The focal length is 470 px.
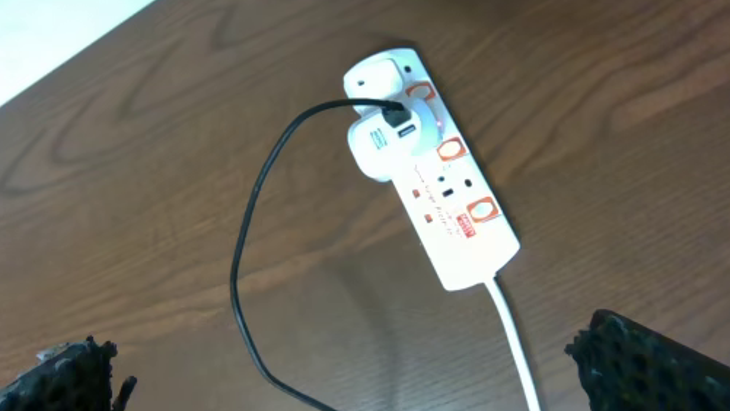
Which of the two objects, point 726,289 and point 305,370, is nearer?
point 726,289

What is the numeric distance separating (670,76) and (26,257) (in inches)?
25.99

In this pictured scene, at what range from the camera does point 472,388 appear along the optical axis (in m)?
0.381

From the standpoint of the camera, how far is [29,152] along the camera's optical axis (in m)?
0.535

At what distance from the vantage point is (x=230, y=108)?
1.535 ft

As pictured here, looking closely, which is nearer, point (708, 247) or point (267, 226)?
point (708, 247)

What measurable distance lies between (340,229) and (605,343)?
1.123 feet

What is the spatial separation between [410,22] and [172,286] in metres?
0.342

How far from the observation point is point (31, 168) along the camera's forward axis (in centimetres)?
53.1

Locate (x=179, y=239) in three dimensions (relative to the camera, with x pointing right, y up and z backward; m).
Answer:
(-0.188, -0.035, -0.466)

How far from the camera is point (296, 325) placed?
0.424 m

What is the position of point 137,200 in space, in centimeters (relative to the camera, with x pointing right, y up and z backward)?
(-24.2, 0.5, -48.5)

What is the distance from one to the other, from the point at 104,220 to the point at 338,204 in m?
0.269

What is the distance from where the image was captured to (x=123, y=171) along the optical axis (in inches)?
19.48

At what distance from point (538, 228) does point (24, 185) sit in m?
0.564

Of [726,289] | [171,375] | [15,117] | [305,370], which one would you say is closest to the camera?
[726,289]

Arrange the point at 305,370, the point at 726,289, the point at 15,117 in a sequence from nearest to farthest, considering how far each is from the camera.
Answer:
the point at 726,289
the point at 305,370
the point at 15,117

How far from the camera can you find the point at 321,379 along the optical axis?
412 millimetres

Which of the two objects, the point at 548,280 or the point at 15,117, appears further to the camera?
the point at 15,117

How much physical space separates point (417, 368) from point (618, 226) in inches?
7.47

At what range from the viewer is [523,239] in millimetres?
385

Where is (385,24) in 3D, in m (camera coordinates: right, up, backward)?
(0.018, 0.168, -0.435)

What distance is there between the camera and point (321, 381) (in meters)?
0.412
